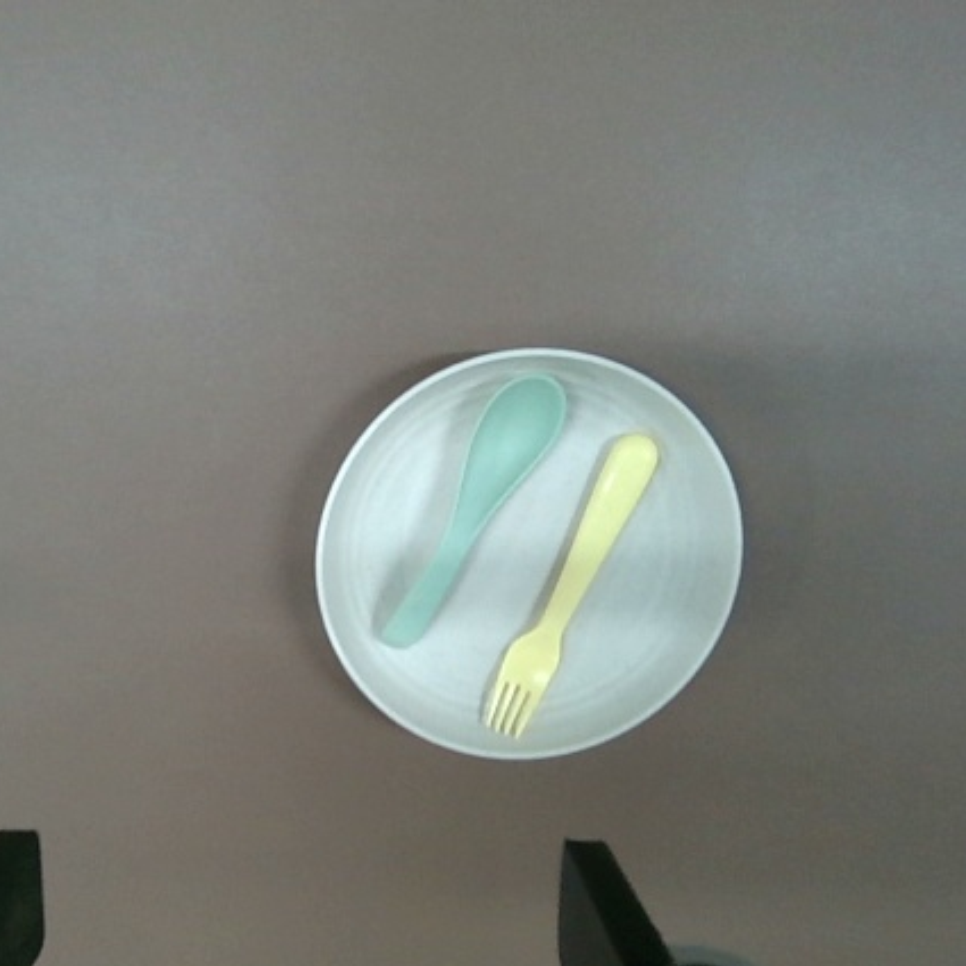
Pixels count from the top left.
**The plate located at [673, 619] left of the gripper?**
Nope

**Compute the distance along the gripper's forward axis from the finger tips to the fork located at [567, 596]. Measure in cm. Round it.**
The axial distance from the jaws to the fork located at [567, 596] is 27 centimetres.

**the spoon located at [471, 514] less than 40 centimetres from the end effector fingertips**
Yep

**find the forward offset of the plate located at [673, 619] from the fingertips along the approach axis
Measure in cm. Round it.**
Along where the gripper points, the separation between its tips and the plate located at [673, 619] is 27 centimetres.

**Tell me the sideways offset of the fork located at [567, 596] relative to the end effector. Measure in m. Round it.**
Seen from the wrist camera, the fork located at [567, 596] is offset from the fingertips by 0.11 metres right.

